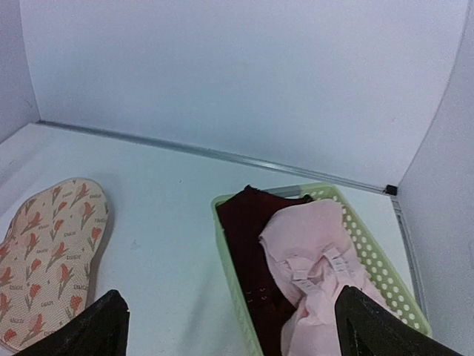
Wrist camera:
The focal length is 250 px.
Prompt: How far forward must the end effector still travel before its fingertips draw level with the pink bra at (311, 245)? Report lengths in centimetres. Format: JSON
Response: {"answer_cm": 20.9}

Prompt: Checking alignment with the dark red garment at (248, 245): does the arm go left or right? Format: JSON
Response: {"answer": "right"}

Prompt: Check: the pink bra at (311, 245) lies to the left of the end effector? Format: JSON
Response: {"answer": false}

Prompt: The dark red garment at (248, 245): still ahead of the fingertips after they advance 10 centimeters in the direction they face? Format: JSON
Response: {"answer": true}

